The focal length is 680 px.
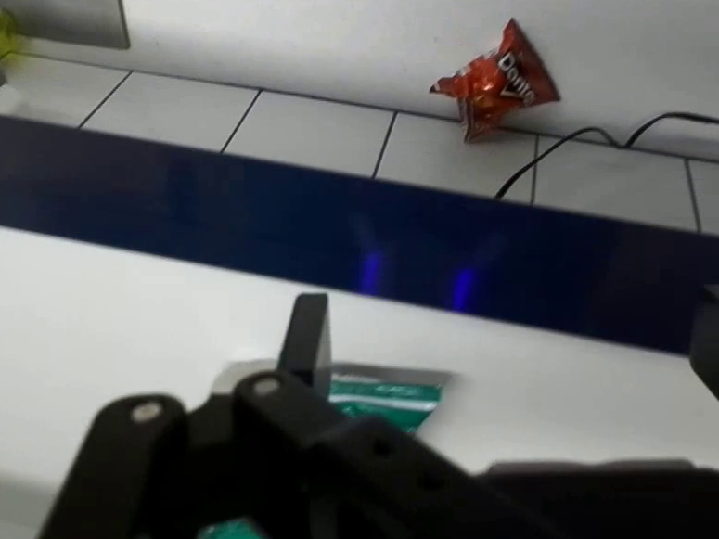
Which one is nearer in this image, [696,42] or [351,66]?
[696,42]

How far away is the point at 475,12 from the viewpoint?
0.813m

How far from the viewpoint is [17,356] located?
33.9 cm

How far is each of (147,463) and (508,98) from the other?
2.690 ft

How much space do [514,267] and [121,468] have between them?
0.194 metres

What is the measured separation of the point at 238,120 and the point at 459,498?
862 millimetres

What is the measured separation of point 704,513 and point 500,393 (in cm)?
19.3

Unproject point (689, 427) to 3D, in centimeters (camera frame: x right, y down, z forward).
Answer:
(13.0, 6.2, 26.6)

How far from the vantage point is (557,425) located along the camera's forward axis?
0.937ft

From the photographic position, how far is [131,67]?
38.83 inches

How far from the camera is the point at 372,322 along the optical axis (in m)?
0.266

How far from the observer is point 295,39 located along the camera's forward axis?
2.944ft

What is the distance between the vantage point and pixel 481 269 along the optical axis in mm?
264

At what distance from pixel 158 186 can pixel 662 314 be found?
0.694 ft

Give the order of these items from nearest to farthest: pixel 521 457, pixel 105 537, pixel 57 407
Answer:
pixel 105 537 < pixel 521 457 < pixel 57 407

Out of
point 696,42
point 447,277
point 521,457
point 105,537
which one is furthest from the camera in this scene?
point 696,42

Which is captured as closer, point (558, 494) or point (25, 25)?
point (558, 494)

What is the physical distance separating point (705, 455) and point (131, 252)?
246mm

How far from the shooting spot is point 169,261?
10.54 inches

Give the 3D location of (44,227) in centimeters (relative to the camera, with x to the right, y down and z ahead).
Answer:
(-12.6, -1.7, 27.8)

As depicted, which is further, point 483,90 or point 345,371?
point 483,90

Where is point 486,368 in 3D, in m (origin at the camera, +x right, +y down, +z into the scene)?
(0.051, 0.039, 0.270)

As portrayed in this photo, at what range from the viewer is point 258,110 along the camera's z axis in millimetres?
909
